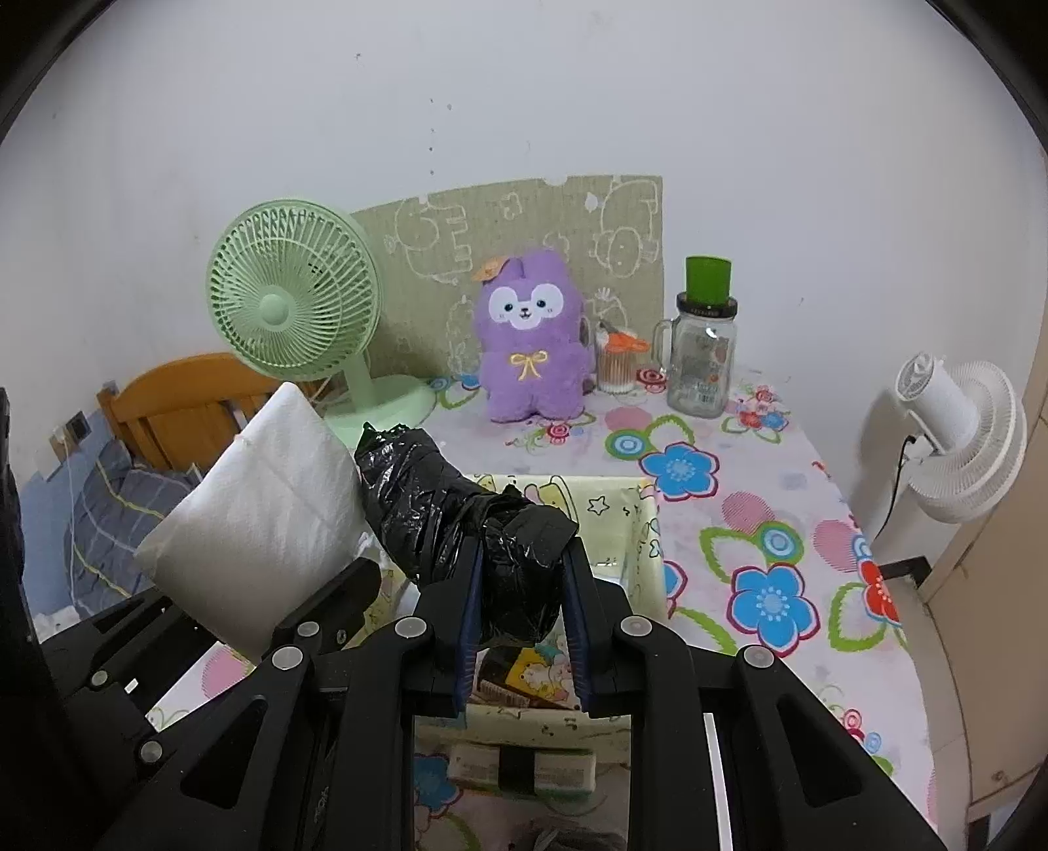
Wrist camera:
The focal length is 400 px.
**If the wrist camera were rolled a full turn about its viewing axis before the shot, which side of the green lid at (707, 276) would the green desk fan at (293, 276) appear on, right or left?**
left

**Is the purple plush toy at (536, 364) less likely than the green lid at (707, 276) to fit entirely within the robot hand?**
yes

**If this photo were printed on clear film and viewed from the back, would the green desk fan at (293, 276) be on the left or right of the green lid at (707, 276)?**
right

**The green lid at (707, 276) is smaller than the purple plush toy at (536, 364) in real life: false or true?**
true

